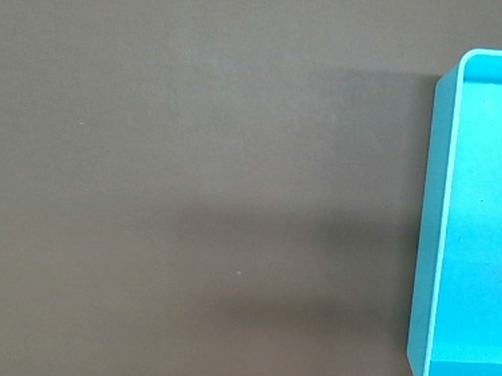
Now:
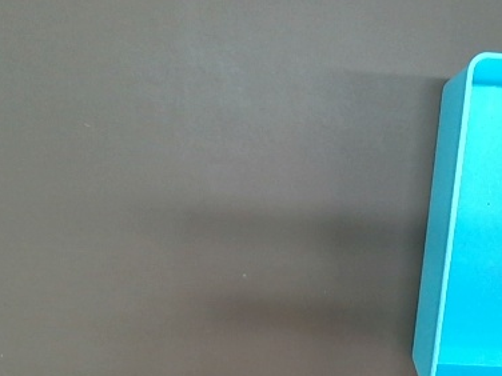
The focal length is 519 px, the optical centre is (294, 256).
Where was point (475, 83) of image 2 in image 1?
[467, 80]
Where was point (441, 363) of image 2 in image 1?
[434, 360]
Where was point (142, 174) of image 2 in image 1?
[136, 171]
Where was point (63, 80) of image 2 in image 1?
[57, 79]
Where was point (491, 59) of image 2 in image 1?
[482, 55]
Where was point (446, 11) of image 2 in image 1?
[439, 8]
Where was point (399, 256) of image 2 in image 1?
[393, 253]
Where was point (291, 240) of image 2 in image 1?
[285, 238]
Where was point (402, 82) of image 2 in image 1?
[395, 79]
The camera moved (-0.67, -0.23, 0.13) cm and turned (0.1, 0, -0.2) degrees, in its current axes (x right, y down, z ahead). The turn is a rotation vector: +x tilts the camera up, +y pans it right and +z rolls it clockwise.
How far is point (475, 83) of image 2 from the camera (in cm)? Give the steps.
Match in image 1: (467, 80)
Lens distortion: small
Without the rotation = (467, 80) rotated by (-0.1, 0, 0.2) degrees = (468, 82)
Shift in x = 468 - 475 = -7 px, too small to triangulate
Depth ≈ 50.4 cm
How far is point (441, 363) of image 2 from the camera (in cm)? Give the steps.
Match in image 1: (434, 360)
Lens distortion: small
Without the rotation = (434, 360) rotated by (-0.1, 0, 0.2) degrees = (434, 361)
Shift in x = 434 - 441 = -7 px, too small to triangulate
Depth ≈ 57.0 cm
